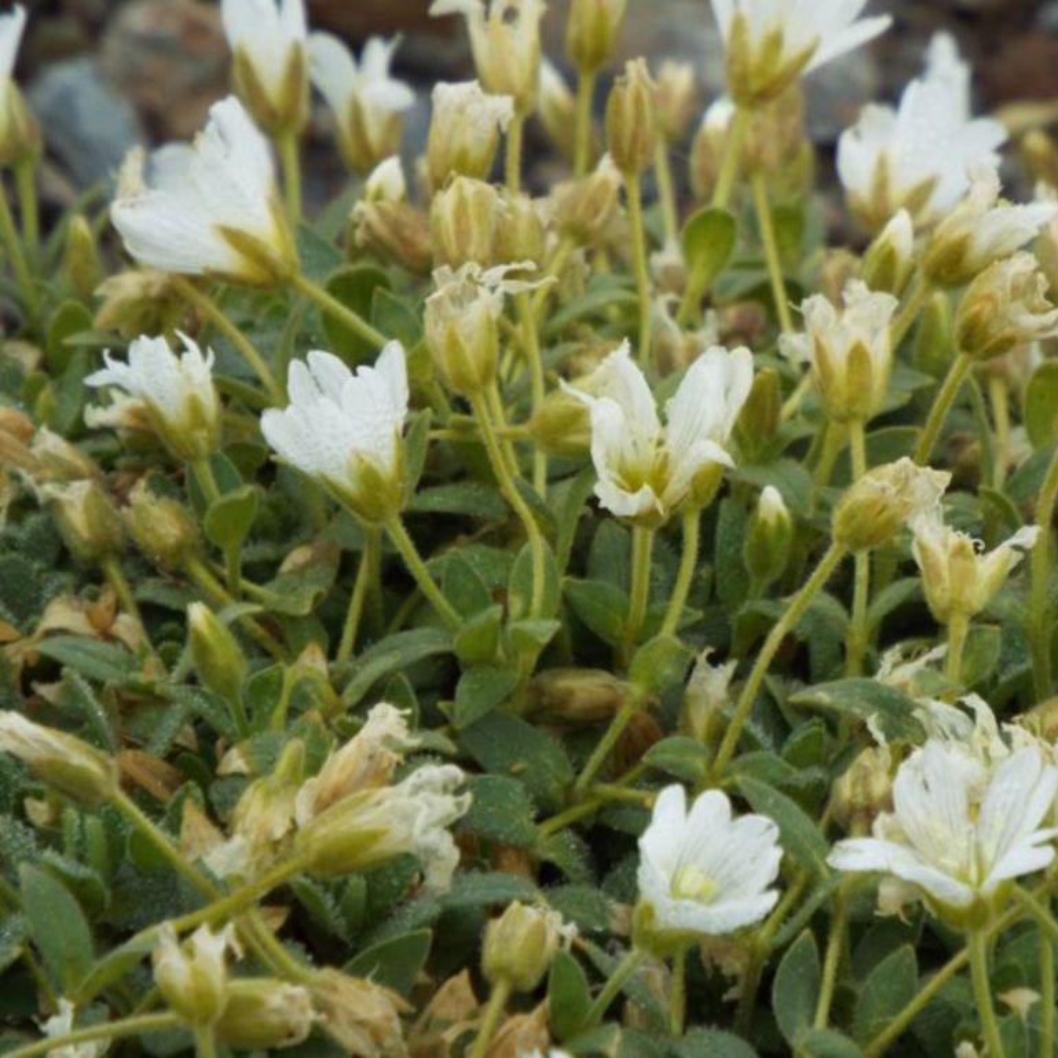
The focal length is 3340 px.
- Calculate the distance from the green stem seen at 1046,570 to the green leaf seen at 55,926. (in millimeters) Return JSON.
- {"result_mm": 118}
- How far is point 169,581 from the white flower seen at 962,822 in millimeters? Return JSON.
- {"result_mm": 109}
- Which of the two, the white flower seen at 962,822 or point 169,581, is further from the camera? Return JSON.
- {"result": "point 169,581"}
